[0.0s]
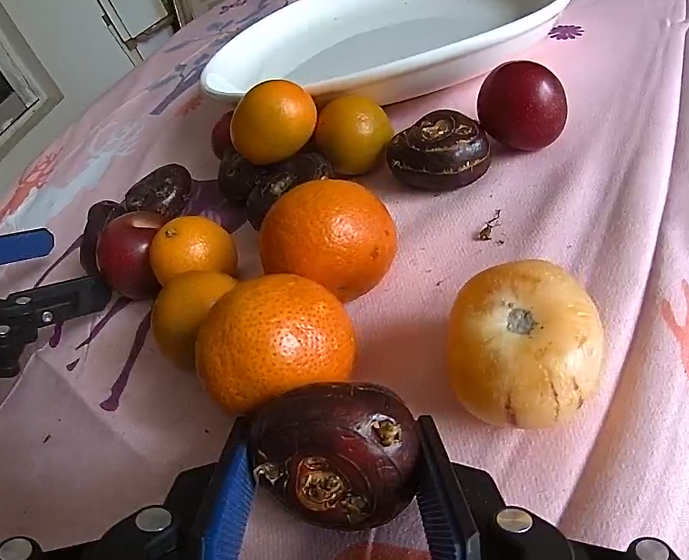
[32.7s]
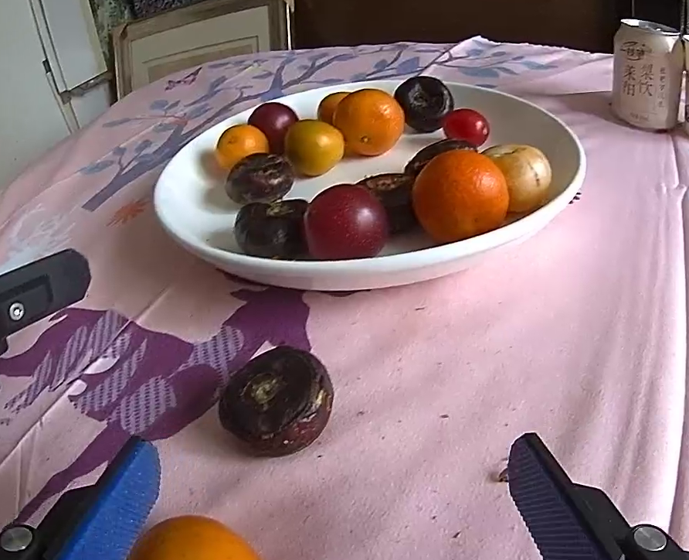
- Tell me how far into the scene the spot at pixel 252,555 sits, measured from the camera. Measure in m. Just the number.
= 0.118
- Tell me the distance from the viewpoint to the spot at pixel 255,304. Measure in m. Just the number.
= 0.231
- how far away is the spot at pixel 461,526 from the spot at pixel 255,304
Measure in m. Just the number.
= 0.143
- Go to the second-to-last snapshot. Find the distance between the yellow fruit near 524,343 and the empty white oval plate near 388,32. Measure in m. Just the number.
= 0.297
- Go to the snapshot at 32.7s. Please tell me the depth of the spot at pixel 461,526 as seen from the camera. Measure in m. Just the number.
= 0.133
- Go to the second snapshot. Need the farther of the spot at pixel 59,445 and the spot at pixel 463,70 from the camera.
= spot at pixel 463,70
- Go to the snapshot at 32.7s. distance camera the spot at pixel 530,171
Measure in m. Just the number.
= 0.220
